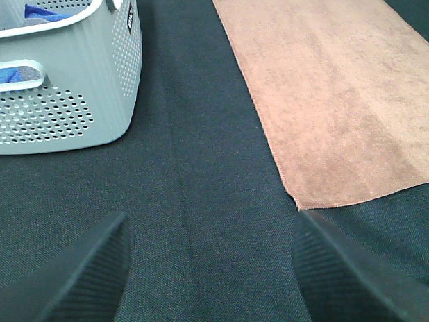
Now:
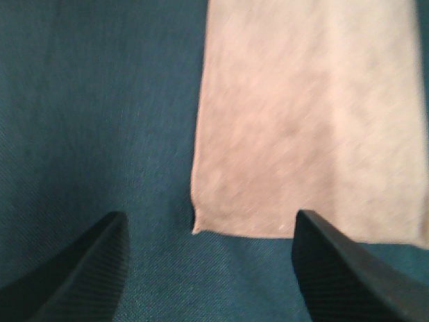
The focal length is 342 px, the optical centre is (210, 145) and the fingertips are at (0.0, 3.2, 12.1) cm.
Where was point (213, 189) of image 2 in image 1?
[301, 184]
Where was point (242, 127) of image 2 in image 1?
[304, 142]
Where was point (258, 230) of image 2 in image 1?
[352, 198]
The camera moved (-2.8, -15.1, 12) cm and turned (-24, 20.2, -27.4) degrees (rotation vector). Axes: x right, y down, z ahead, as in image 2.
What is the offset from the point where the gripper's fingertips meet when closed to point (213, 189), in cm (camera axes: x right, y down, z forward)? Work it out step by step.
In image 1: (301, 184)
Lens distortion: small
Without the rotation = (301, 184) rotated by (24, -20.2, 27.4) degrees = (188, 51)
Parallax in y = 51 - 189 = -138 px
Pixels from centre = 51 - 145 = -94 px
Depth = (focal length * move down - pixels from centre * move ahead) / parallax = (342 * (-15.1) - (-94) * 12) / (-138) = (-5164.2 - (-1128)) / (-138) = -4036.2 / (-138) = 29.2 cm
Right of the camera = (x - centre x) * depth / focal length = (213 - 210) * 29.2 / 342 = 0.3 cm
Down from the camera = (y - centre y) * depth / focal length = (189 - 145) * 29.2 / 342 = 3.8 cm
From the fingertips = (right, down, depth) - fingertips = (0.3, 3.8, 29.2) - (0.0, 3.2, 12.1) = (0.3, 0.6, 17.1) cm
Between the fingers? no
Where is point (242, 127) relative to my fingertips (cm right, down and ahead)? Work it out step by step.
In image 1: (304, 142)
Lens distortion: small
Without the rotation = (304, 142) rotated by (24, -20.2, 27.4) degrees = (212, 14)
Parallax in y = 14 - 127 = -113 px
Pixels from centre = 14 - 145 = -131 px
Depth = (focal length * move down - pixels from centre * move ahead) / parallax = (342 * (-15.1) - (-131) * 12) / (-113) = (-5164.2 - (-1572)) / (-113) = -3592.2 / (-113) = 31.8 cm
Right of the camera = (x - centre x) * depth / focal length = (242 - 210) * 31.8 / 342 = 3.0 cm
Down from the camera = (y - centre y) * depth / focal length = (127 - 145) * 31.8 / 342 = -1.7 cm
From the fingertips = (right, down, depth) - fingertips = (3.0, -1.7, 31.8) - (0.0, 3.2, 12.1) = (3.0, -4.9, 19.7) cm
Between the fingers? no
